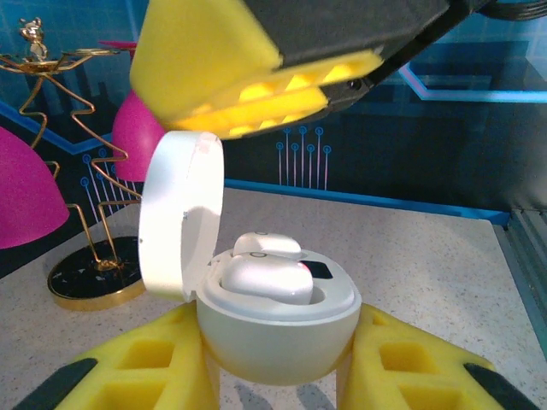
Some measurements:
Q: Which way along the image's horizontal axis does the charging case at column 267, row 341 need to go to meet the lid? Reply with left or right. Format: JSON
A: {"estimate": "left"}
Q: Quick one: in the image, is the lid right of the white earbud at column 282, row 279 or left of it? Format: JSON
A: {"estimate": "left"}
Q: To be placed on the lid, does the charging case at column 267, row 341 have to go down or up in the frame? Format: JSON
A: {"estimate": "up"}
